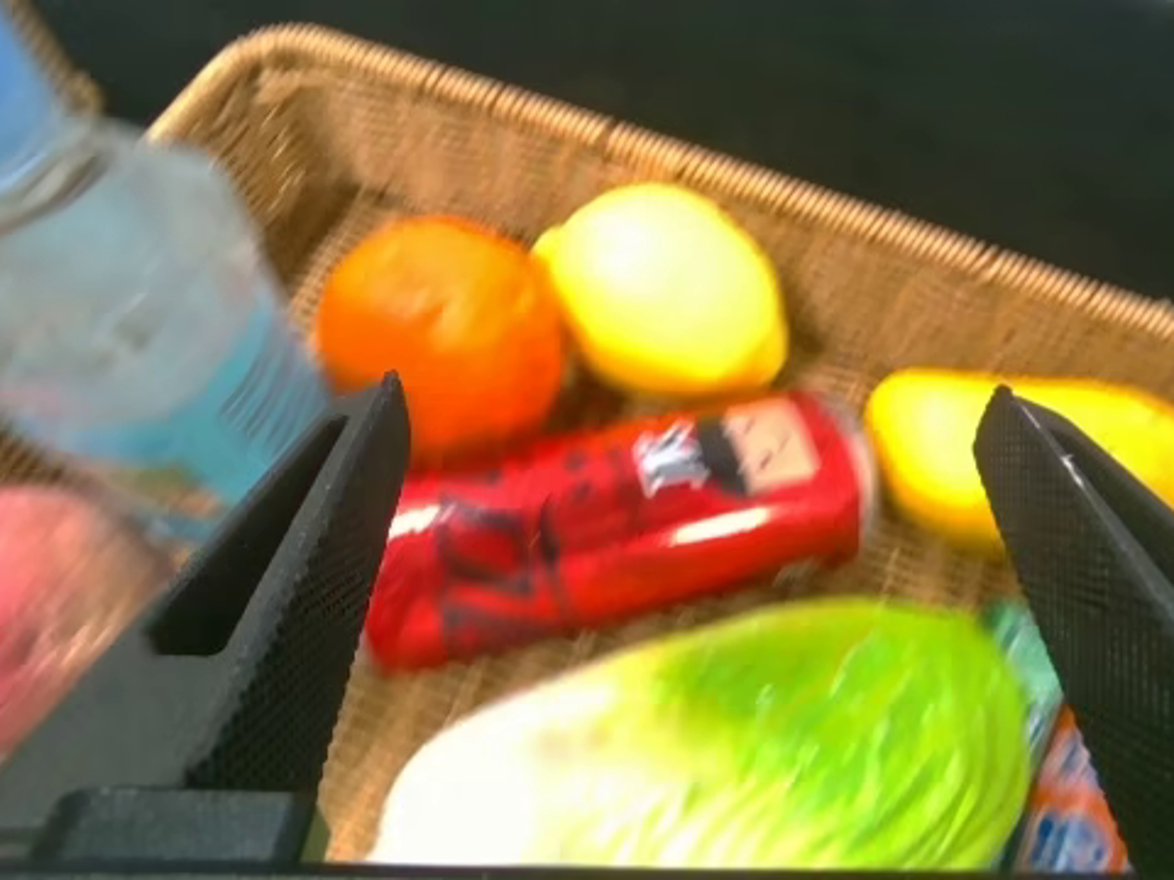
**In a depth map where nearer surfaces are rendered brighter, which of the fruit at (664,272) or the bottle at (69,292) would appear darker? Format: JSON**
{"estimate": "the fruit"}

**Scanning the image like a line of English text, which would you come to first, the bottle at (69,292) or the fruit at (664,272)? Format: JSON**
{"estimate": "the bottle"}

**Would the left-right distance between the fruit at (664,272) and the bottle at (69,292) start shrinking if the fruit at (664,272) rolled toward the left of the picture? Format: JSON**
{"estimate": "yes"}

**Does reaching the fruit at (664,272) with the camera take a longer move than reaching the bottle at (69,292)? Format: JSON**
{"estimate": "yes"}

